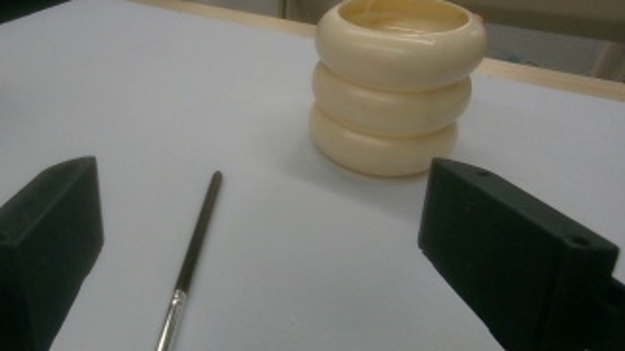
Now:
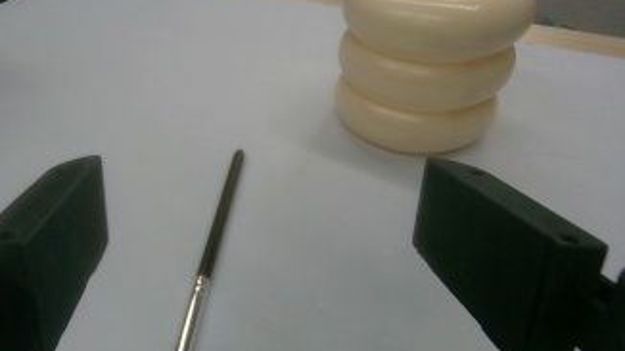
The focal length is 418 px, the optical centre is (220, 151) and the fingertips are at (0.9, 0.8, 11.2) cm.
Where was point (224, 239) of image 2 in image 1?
[202, 255]
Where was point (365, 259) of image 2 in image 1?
[339, 276]
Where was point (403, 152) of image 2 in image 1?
[373, 175]
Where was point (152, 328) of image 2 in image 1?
[129, 341]
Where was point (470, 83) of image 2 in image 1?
[432, 110]
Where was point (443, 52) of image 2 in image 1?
[406, 82]
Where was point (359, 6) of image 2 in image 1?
[330, 39]
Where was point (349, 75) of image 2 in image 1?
[322, 103]
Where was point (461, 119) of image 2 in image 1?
[424, 144]
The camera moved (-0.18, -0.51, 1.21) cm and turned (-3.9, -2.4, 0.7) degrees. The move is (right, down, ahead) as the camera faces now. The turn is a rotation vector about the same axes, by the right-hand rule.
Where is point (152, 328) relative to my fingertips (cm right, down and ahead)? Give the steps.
In image 1: (129, 341)
Lens distortion: small
Without the rotation = (129, 341) rotated by (3.9, 2.4, -0.7) degrees = (152, 307)
Disparity in y = 307 - 328 = -21 px
Pixels from centre = 307 - 151 = 156 px
Depth = (focal length * move down - pixels from centre * move ahead) / disparity = (418 * (-0.51) - 156 * 1.21) / (-21) = (-213.18 - 188.76) / (-21) = -401.94 / (-21) = 19.1 cm
Right of the camera = (x - centre x) * depth / focal length = (152 - 220) * 19.1 / 418 = -3.1 cm
Down from the camera = (y - centre y) * depth / focal length = (328 - 151) * 19.1 / 418 = 8.1 cm
Offset = (right, down, depth) - fingertips = (-3.1, 8.1, 19.1) - (0.9, 0.8, 11.2) = (-4.0, 7.3, 7.9) cm
Is that point where the fingertips would close? no
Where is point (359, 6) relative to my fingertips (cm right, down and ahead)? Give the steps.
In image 1: (330, 39)
Lens distortion: small
Without the rotation = (330, 39) rotated by (3.9, 2.4, -0.7) degrees = (350, 5)
Disparity in x = 350 - 359 = -9 px, too small to triangulate
Depth by eye ≈ 23.7 cm
Right of the camera = (x - centre x) * depth / focal length = (359 - 220) * 23.7 / 418 = 7.9 cm
Down from the camera = (y - centre y) * depth / focal length = (6 - 151) * 23.7 / 418 = -8.2 cm
Offset = (right, down, depth) - fingertips = (7.9, -8.2, 23.7) - (0.9, 0.8, 11.2) = (7.0, -9.0, 12.5) cm
Is that point where the fingertips would close? no
